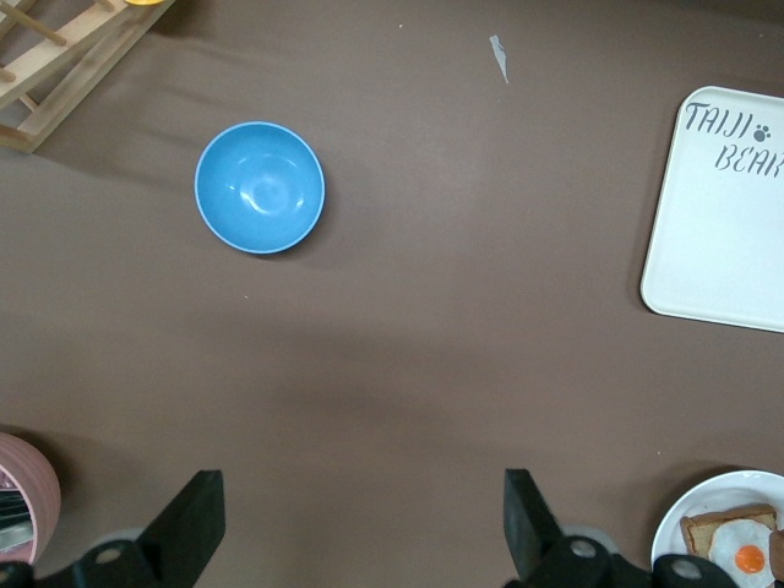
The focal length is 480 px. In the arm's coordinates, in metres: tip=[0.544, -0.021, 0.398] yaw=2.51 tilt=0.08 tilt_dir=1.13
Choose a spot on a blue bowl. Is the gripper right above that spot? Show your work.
Blue bowl: at (261, 188)
Where the gripper would land: (382, 295)
Error right in the picture ~ -0.132 m
Error up in the picture ~ 0.126 m
Picture right, in the arm's axes = (cos(yaw), sin(yaw)) = (cos(2.51), sin(2.51)) = (-0.807, 0.590)
Picture up, in the arm's axes = (-sin(yaw), cos(yaw)) = (-0.590, -0.807)
Move = error right * picture right + error up * picture up = -0.132 * (-0.807, 0.590) + 0.126 * (-0.590, -0.807) = (0.032, -0.180) m
Goal = tip + move = (0.544, -0.021) + (0.032, -0.180) = (0.576, -0.201) m
Length of the move = sqrt(0.032**2 + (-0.180)**2) = 0.183 m
Lined up (within 0.02 m)? 0.183 >= 0.02, so no
